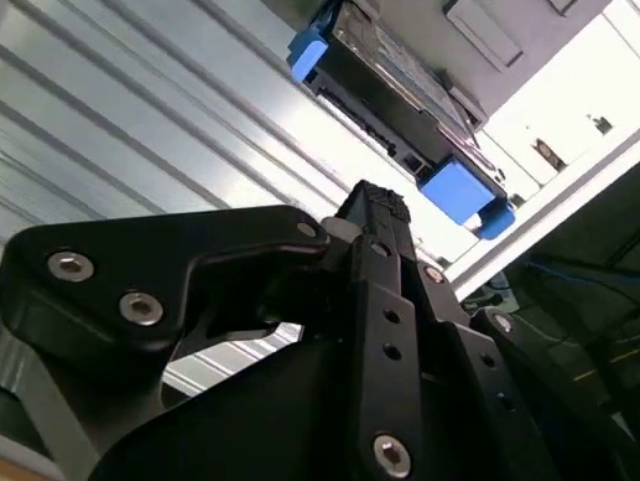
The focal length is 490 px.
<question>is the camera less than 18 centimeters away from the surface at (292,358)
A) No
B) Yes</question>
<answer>B</answer>
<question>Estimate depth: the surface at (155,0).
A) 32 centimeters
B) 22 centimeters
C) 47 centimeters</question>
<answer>A</answer>
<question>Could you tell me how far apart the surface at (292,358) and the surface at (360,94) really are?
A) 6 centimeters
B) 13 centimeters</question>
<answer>B</answer>
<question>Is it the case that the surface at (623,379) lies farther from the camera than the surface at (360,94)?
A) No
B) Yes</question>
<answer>B</answer>
